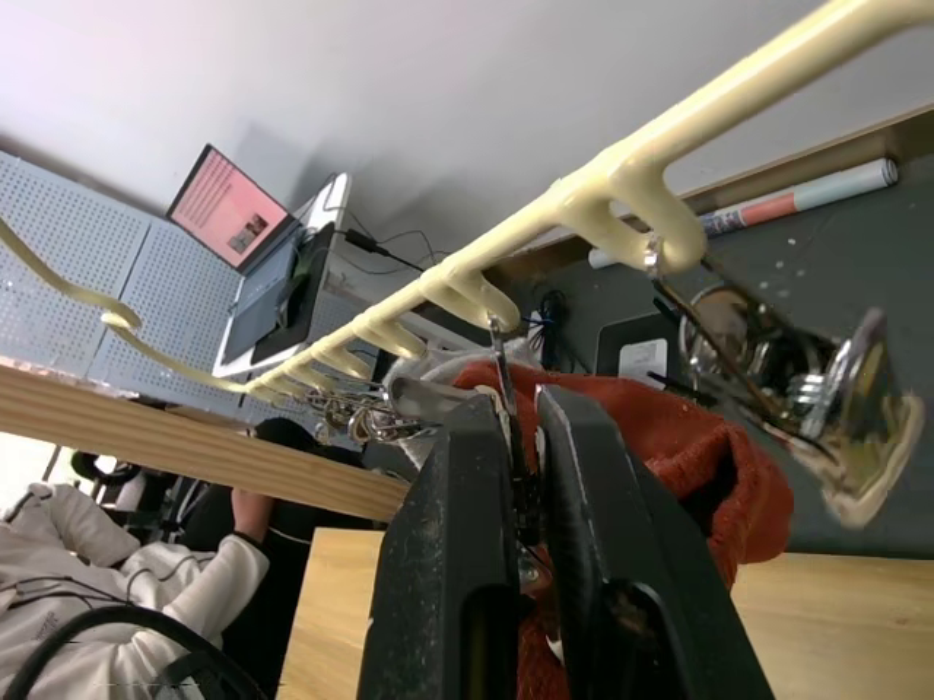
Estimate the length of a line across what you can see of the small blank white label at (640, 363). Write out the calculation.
Physical size ≈ 9.2 cm
Endpoints: (619, 363), (666, 363)
Size in pixels = 666 - 619 = 47 px
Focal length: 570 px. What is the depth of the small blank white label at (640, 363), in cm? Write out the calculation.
Depth = focal length · physical size / size in pixels = 570 · 9.2 / 47 = 111.6 cm
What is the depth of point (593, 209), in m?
0.091
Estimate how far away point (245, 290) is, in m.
1.409
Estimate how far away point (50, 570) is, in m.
0.993
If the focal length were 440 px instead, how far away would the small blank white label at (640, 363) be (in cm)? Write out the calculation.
Depth = focal length · physical size / size in pixels = 440 · 9.2 / 47 = 86.1 cm
